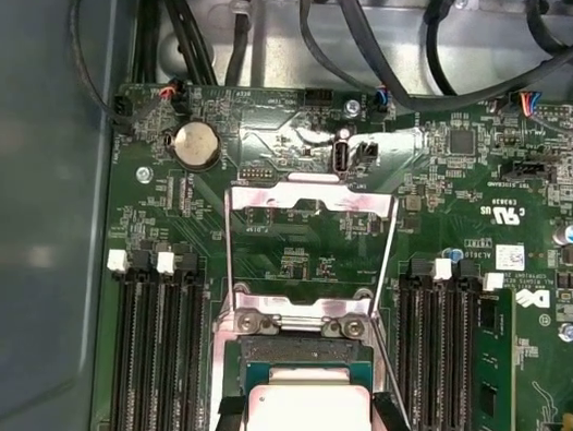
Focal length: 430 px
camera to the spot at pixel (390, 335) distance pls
About 18.9 cm from the camera.

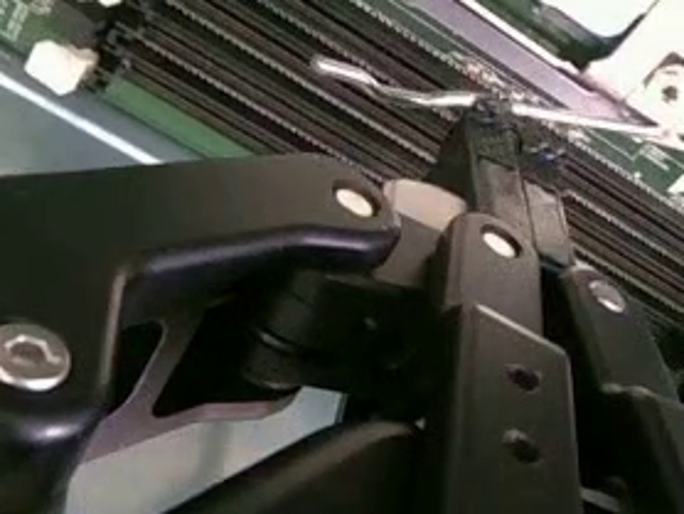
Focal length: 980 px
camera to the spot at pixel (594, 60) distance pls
About 17.2 cm from the camera.

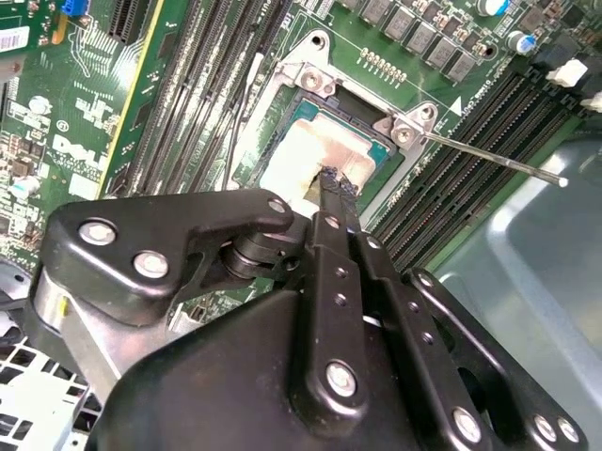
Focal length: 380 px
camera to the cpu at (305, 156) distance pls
About 16.6 cm from the camera.

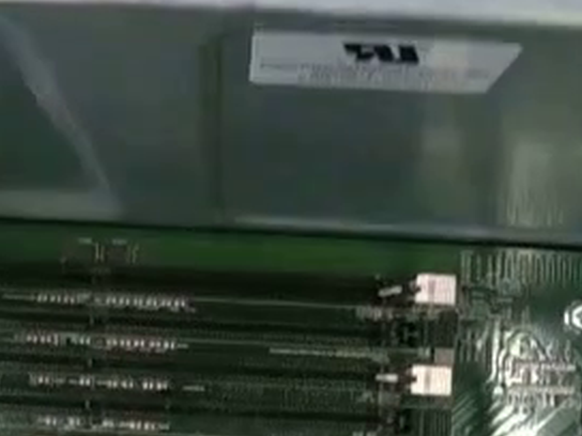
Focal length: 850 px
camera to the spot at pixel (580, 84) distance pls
About 11.1 cm from the camera.

